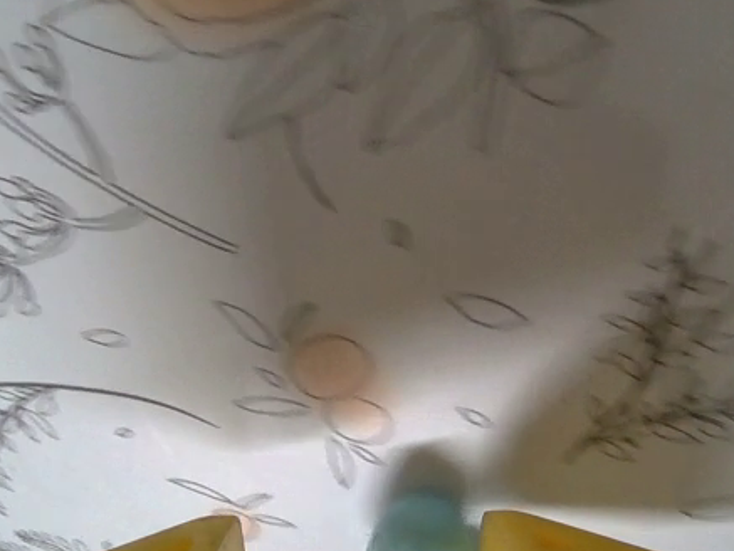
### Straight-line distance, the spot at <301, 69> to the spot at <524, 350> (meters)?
0.044 meters

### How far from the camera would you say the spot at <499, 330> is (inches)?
3.3 inches

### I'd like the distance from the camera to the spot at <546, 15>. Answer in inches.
2.6 inches

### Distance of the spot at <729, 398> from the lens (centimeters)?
8.2 centimeters

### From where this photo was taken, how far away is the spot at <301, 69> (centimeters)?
7.3 centimeters

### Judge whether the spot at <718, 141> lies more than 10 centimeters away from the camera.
no

